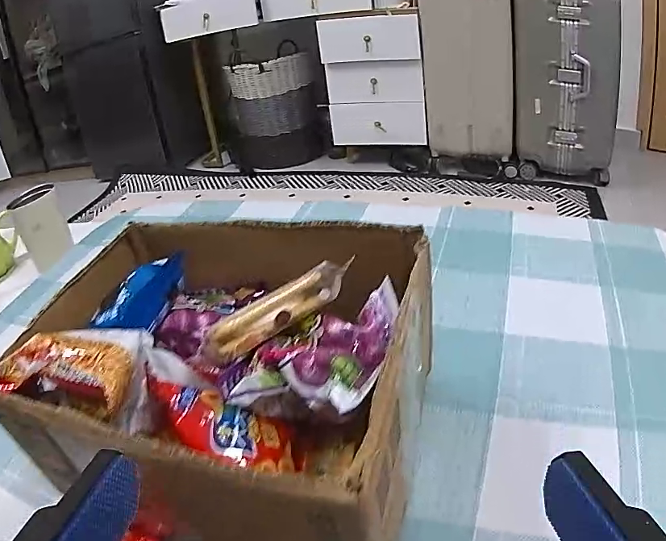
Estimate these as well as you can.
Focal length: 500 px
What depth would a depth sensor at the camera report for the surface at x=216, y=505?
A) 0.4 ft
B) 0.6 ft

B

For this image, determine the depth of the surface at x=228, y=357.
A) 1.2 ft
B) 0.8 ft

B

So how far away from us is the surface at x=635, y=35 in this picture?
A) 6.8 ft
B) 4.1 ft

A

